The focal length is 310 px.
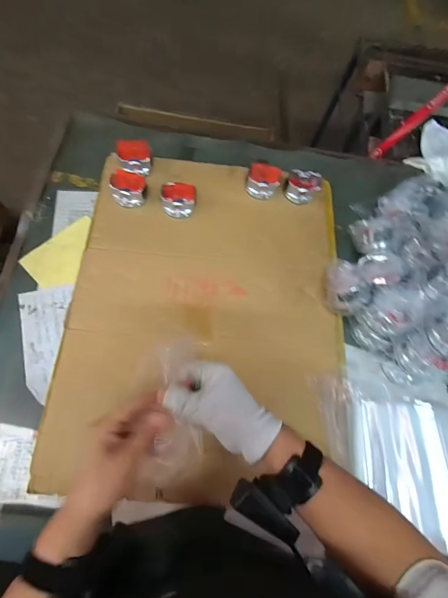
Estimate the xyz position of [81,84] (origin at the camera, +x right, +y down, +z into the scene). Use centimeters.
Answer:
(-84.6, -126.8, 175.8)

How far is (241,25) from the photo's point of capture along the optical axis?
1.72 meters

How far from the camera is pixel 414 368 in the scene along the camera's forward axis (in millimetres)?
520

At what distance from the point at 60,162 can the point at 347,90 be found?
108.9 cm

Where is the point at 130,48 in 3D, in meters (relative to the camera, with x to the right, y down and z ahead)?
(-0.549, -1.457, 1.745)

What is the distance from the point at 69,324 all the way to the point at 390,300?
1.822ft

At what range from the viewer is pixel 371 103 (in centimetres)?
92.8

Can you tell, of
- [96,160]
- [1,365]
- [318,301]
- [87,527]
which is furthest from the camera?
[96,160]

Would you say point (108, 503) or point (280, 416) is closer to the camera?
point (108, 503)

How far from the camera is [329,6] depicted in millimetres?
1746

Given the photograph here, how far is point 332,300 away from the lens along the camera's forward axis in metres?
0.56

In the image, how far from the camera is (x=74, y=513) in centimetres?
28.0

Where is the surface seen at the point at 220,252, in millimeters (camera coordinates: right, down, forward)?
(-10, -95, 634)

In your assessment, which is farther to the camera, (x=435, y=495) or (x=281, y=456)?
(x=435, y=495)

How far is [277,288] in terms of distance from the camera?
23.33 inches

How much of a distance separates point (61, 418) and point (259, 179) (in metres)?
0.58

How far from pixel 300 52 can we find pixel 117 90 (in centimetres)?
110.7

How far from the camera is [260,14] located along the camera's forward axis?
67.16 inches

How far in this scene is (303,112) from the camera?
188.1 cm

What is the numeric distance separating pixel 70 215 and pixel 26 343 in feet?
0.88

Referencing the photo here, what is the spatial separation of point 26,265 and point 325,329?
0.57 m

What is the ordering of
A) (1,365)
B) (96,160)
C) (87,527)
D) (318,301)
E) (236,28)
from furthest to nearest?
(236,28)
(96,160)
(318,301)
(1,365)
(87,527)

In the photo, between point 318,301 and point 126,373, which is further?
point 318,301
